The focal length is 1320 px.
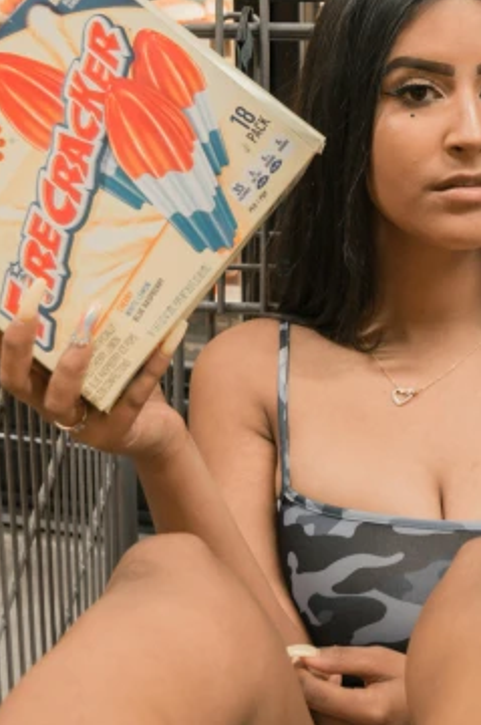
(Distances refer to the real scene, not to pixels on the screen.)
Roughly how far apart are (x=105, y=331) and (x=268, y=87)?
455 millimetres

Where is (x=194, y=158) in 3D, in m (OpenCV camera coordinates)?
(-0.03, -0.15, 1.00)

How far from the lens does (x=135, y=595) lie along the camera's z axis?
953mm

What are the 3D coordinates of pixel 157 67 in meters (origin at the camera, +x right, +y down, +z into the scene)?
(-0.06, -0.22, 1.00)

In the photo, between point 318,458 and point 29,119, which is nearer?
point 29,119

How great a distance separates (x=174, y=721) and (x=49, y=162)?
422 millimetres

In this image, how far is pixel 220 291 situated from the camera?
1407mm

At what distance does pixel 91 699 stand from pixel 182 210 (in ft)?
1.21

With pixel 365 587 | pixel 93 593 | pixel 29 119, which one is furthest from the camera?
pixel 93 593

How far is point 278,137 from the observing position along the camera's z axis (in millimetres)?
995

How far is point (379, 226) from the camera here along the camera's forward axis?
131 cm

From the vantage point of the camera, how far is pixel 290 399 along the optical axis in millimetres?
1314

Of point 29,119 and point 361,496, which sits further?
point 361,496

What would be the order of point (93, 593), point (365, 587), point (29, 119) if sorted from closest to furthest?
point (29, 119)
point (365, 587)
point (93, 593)

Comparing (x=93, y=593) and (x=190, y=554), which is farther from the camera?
(x=93, y=593)

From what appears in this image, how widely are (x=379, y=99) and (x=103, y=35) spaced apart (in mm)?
300

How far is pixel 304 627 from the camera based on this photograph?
1261mm

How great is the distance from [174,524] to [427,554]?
0.75 feet

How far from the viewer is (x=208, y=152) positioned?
100 centimetres

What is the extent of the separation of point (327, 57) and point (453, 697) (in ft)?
2.07

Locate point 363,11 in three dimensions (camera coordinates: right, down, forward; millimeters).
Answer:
(113, -325, 1206)

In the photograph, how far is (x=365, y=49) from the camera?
3.92 ft

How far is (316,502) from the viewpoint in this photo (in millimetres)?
1241
